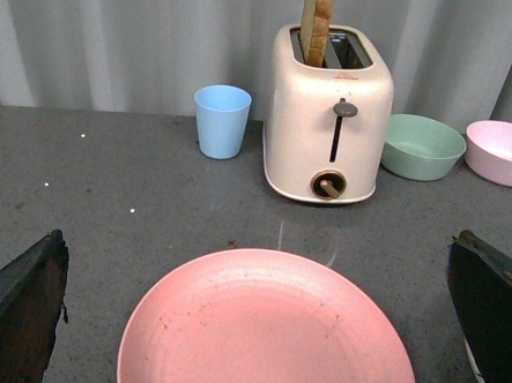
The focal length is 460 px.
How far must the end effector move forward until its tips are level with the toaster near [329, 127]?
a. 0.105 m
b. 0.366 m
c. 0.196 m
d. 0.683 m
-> b.
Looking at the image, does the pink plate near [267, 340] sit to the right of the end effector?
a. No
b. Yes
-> b.
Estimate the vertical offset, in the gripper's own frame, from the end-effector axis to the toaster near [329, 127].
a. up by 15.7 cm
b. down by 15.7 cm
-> b.
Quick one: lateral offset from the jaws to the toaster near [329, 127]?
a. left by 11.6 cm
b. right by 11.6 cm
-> b.
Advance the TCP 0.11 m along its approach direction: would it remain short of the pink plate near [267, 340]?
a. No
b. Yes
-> b.
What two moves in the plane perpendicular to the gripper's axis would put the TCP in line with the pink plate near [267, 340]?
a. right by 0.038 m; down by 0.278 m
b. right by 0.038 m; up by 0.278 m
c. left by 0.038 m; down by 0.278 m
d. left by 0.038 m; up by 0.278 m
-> a.
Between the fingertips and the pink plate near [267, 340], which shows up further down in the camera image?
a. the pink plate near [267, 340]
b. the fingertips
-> a.
